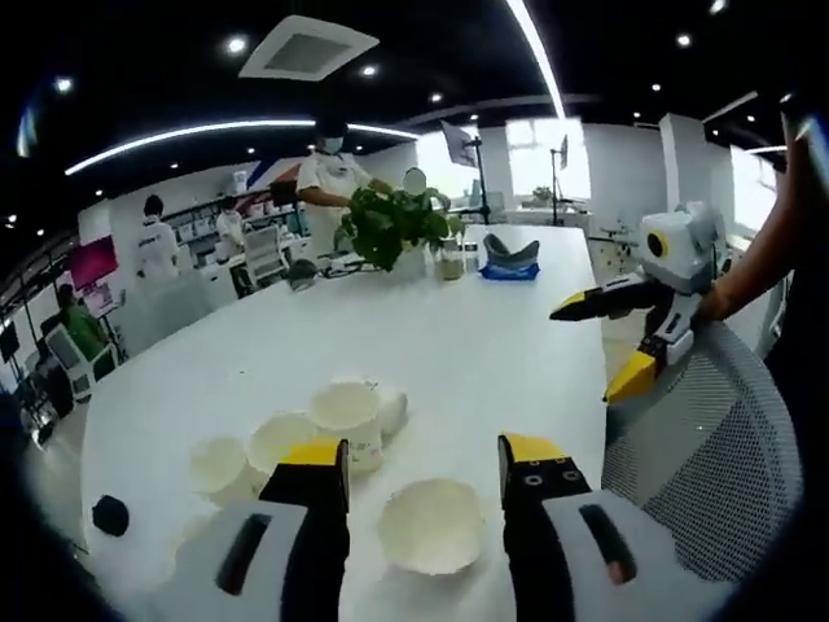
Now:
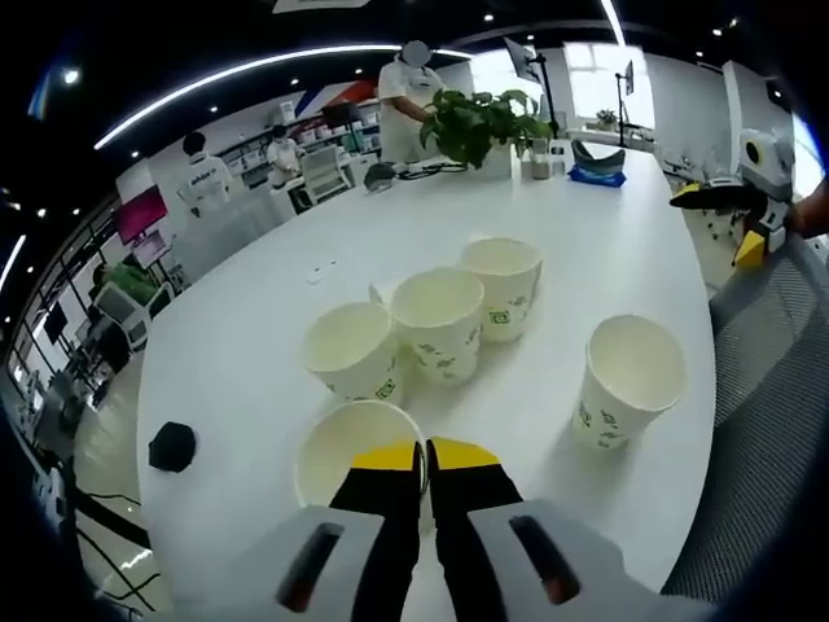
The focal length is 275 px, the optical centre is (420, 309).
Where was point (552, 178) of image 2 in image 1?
[464, 276]
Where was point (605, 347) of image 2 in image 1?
[405, 508]
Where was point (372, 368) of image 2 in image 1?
[234, 494]
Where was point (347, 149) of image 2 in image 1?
[290, 229]
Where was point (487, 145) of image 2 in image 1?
[398, 248]
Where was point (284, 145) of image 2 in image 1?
[232, 218]
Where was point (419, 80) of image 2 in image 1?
[354, 169]
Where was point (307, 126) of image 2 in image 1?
[257, 199]
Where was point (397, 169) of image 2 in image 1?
[320, 265]
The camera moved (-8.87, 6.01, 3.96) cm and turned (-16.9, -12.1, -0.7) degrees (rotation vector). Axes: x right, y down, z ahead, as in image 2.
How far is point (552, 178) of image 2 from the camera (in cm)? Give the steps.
Match in image 1: (464, 276)
Lens distortion: too large to triangulate
Depth ≈ 69.0 cm
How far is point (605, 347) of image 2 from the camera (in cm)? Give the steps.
Match in image 1: (405, 508)
Lens distortion: too large to triangulate
Depth ≈ 13.7 cm
